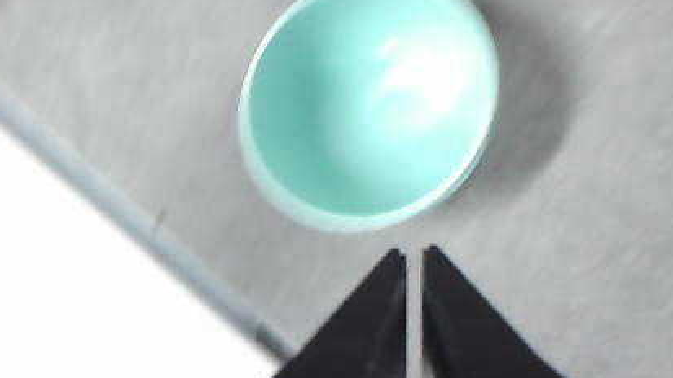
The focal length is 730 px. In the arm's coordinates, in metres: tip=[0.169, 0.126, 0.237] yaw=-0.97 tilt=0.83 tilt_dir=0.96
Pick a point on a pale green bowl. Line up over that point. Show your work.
Pale green bowl: at (370, 90)
Going straight down, the gripper lands at: (591, 353)
Error right in the image ≈ -0.100 m
Error up in the image ≈ 0.129 m
Image right, in the arm's axes = (cos(yaw), sin(yaw)) = (cos(-0.97), sin(-0.97)) = (0.565, -0.825)
Image up, in the arm's axes = (-sin(yaw), cos(yaw)) = (0.825, 0.565)
Move = error right · image right + error up · image up = -0.100 · (0.565, -0.825) + 0.129 · (0.825, 0.565) = (0.050, 0.155) m
Target = tip + move = (0.169, 0.126) + (0.050, 0.155) = (0.219, 0.281) m
Distance to move = √(0.050² + 0.155²) = 0.163 m
Lined up before the move (within 0.02 m)? 0.163 ≥ 0.02, so no
